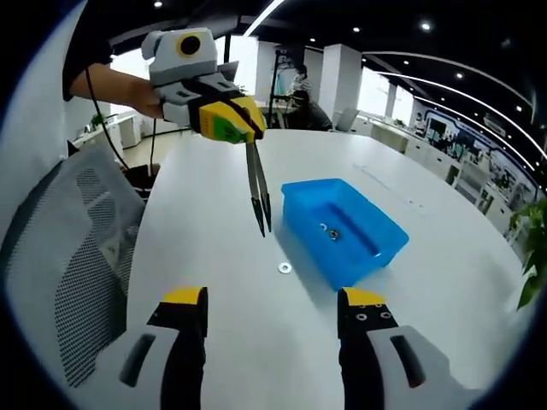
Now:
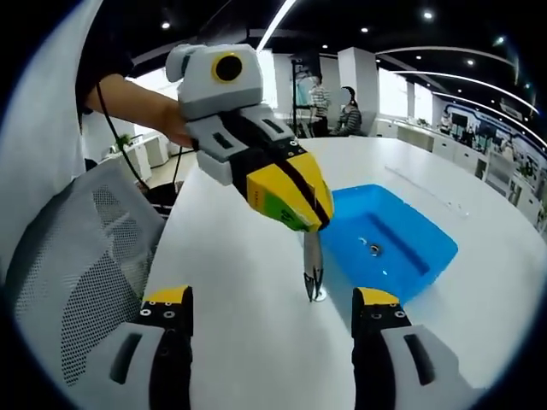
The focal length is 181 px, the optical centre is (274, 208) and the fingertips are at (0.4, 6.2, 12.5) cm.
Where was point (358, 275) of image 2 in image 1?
[319, 255]
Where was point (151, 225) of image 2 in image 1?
[132, 207]
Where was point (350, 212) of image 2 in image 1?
[314, 201]
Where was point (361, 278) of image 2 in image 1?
[321, 258]
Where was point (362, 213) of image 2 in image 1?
[325, 203]
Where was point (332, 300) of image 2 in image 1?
[298, 275]
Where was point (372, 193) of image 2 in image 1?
[335, 186]
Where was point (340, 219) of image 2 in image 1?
[304, 207]
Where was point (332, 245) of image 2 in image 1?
[299, 229]
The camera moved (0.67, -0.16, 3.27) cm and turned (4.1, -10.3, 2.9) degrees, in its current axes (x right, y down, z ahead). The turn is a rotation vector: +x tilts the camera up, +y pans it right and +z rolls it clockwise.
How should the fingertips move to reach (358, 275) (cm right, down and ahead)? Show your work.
Same point in image 1: (319, 255)
Lens distortion: too large to triangulate
Depth ≈ 16.1 cm
Right of the camera ≈ 8.6 cm
Down from the camera ≈ 6.8 cm
From the fingertips = (right, down, depth) - fingertips = (8.6, 6.8, 16.1) - (0.4, 6.2, 12.5) = (8.2, 0.6, 3.6) cm
Would closing now pinch that exact spot? no
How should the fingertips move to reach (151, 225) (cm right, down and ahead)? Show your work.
Same point in image 1: (132, 207)
Lens distortion: too large to triangulate
Depth ≈ 26.8 cm
Right of the camera ≈ -21.9 cm
Down from the camera ≈ 3.1 cm
From the fingertips = (right, down, depth) - fingertips = (-21.9, 3.1, 26.8) - (0.4, 6.2, 12.5) = (-22.3, -3.1, 14.3) cm
Would closing now pinch that exact spot? no
